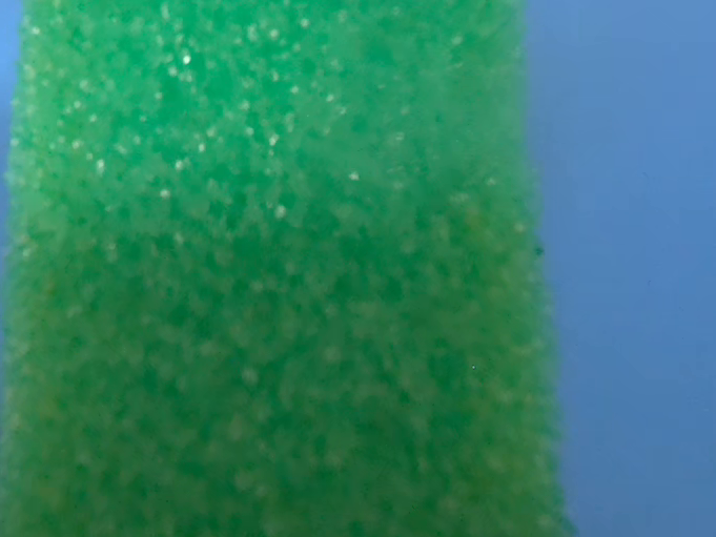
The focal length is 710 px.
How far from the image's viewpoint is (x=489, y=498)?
9.3 centimetres

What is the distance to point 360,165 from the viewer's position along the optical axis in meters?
0.094

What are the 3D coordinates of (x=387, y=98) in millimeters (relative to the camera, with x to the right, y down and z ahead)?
(3, -22, 95)

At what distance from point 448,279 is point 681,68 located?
0.189ft

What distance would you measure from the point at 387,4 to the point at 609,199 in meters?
0.046

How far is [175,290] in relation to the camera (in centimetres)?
8.8

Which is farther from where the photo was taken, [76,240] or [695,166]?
[695,166]

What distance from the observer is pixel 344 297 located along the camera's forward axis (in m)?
0.092

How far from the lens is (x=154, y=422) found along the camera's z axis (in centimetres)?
8.6

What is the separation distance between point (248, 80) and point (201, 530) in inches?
2.08

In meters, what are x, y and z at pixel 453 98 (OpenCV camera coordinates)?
(0.012, -0.022, 0.097)

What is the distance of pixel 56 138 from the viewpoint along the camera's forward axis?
86 millimetres

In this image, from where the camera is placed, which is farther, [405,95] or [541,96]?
[541,96]

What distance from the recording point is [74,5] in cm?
8.7

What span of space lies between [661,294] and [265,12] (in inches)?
2.82

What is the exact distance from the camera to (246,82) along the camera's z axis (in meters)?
0.092

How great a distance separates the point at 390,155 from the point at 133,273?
0.037m

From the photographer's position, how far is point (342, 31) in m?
0.095

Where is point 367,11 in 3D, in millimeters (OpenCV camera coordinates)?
(1, -34, 96)

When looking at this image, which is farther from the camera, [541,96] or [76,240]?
[541,96]
